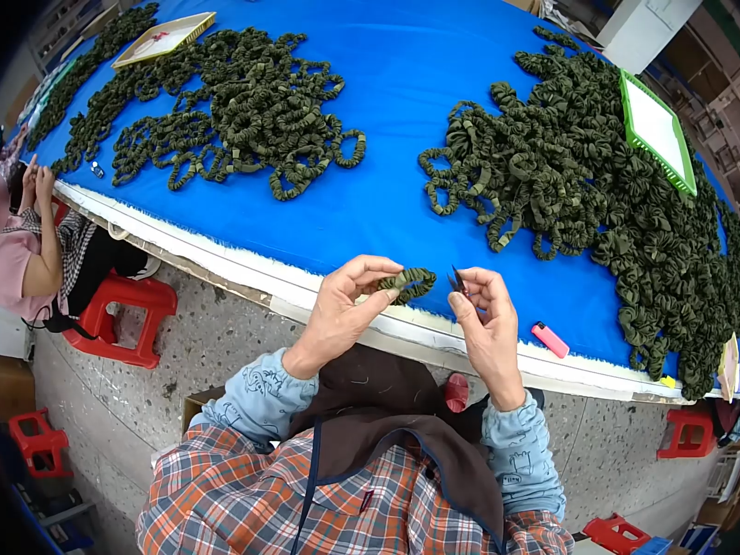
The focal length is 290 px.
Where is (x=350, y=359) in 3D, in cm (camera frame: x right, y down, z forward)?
(-3.9, 15.9, 53.4)

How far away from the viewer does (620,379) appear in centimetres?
35.8

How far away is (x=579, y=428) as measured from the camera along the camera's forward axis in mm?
1089

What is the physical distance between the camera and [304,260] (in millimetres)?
387

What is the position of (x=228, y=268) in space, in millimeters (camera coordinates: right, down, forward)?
(-208, -12, 379)

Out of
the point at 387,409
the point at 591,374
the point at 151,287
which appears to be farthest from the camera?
the point at 151,287

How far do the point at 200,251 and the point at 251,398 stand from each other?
0.767 ft

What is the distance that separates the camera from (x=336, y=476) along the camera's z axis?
0.201m

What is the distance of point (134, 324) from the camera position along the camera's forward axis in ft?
3.619

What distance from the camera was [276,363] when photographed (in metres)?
0.290

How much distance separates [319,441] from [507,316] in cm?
22.7

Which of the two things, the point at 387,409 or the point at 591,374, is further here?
the point at 387,409

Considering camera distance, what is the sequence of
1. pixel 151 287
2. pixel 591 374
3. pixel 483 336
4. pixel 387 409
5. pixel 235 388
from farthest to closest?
pixel 151 287 > pixel 387 409 > pixel 591 374 > pixel 235 388 > pixel 483 336

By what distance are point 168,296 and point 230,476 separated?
1234mm

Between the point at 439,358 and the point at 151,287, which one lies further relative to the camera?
the point at 151,287

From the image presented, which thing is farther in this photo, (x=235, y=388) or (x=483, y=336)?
(x=235, y=388)

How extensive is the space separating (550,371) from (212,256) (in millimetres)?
548

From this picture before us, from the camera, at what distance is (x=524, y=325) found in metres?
0.380

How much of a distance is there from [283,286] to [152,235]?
0.274 m

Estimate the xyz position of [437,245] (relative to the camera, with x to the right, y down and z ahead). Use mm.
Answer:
(99, -46, 408)

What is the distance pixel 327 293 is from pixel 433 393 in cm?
43.9

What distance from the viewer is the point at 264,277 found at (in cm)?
37.8

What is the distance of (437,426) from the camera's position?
0.922 feet
